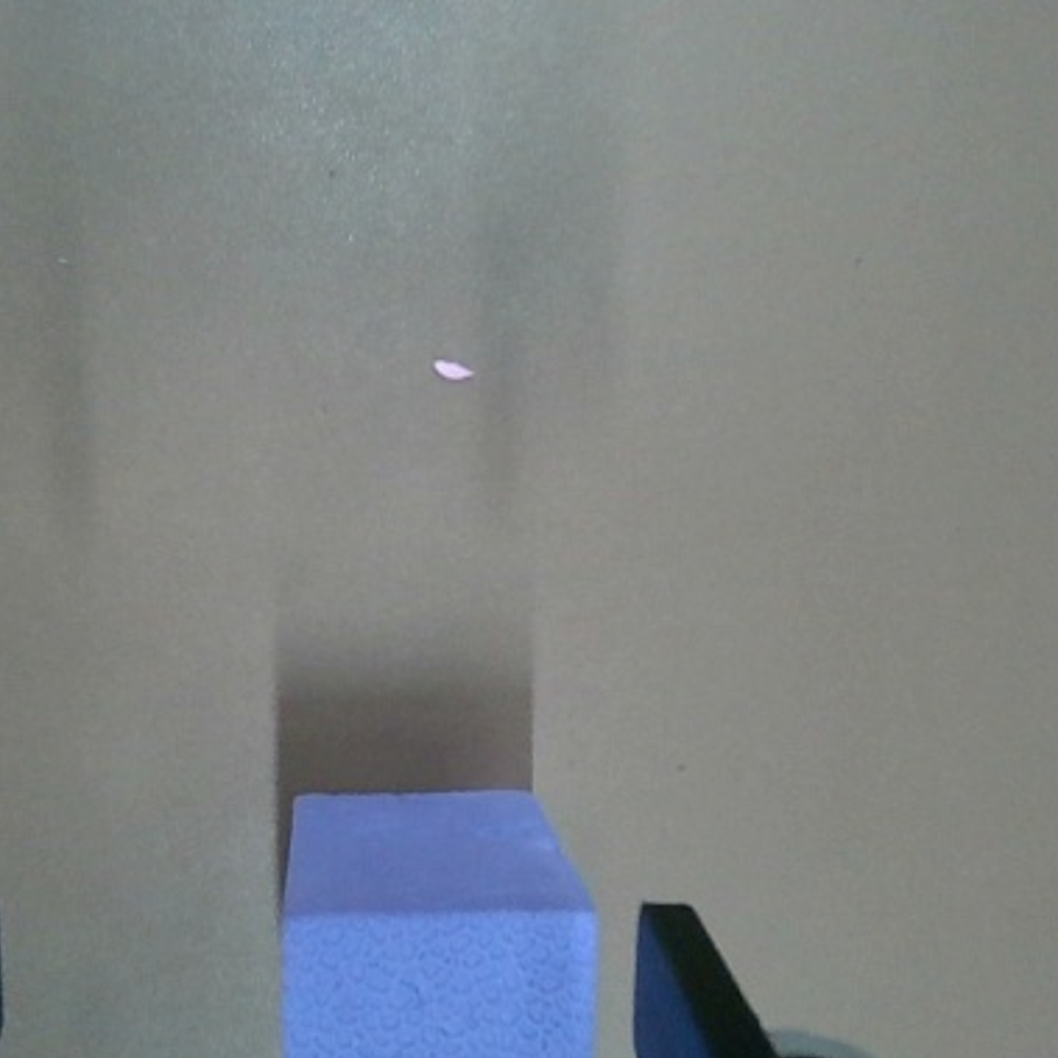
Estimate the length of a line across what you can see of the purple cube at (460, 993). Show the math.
True size: about 5.9 cm
Opposite edges: (283, 993), (595, 993)
Size in the image = 595 - 283 = 312 px
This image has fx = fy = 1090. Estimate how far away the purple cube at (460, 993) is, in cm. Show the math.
Depth = focal length * true size / size in the image = 1090 * 5.9 / 312 = 20.6 cm
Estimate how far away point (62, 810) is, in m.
0.26
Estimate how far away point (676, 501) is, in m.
0.26
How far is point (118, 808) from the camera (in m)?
0.26
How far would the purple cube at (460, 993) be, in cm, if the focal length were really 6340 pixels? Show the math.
Depth = focal length * true size / size in the image = 6340 * 5.9 / 312 = 119.9 cm
